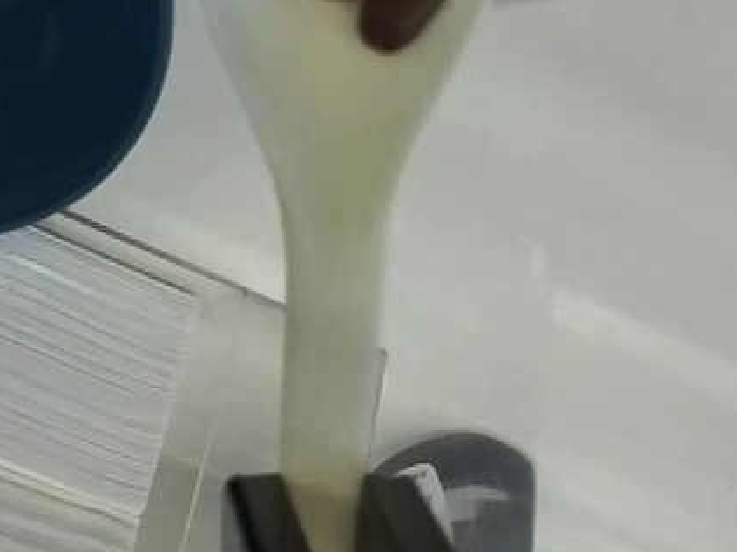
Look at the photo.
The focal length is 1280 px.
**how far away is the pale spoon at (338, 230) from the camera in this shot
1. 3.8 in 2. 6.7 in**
2

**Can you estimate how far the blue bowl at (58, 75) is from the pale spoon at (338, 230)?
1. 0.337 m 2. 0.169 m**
2

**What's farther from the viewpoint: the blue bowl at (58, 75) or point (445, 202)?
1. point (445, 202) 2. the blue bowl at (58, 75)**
1

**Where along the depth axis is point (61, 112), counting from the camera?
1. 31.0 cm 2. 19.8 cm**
1

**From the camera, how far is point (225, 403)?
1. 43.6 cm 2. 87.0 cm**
1

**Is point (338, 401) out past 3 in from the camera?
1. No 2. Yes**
2

